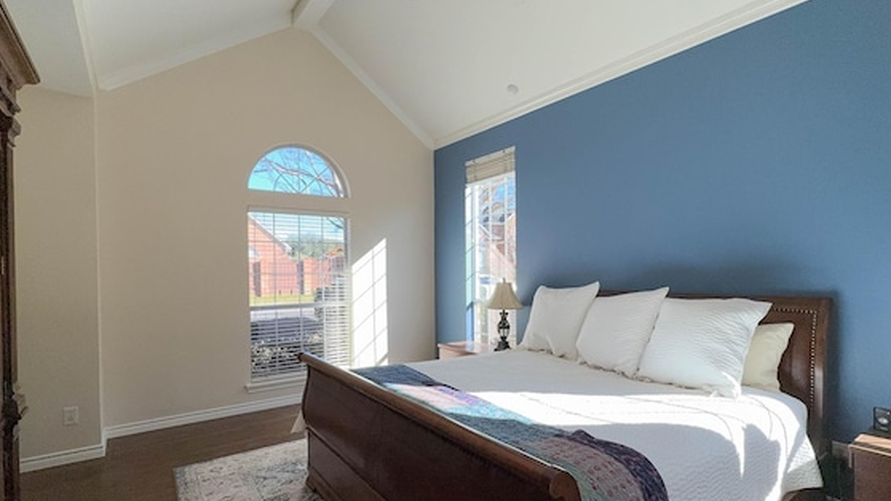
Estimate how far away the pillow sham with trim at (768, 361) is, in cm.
233.2
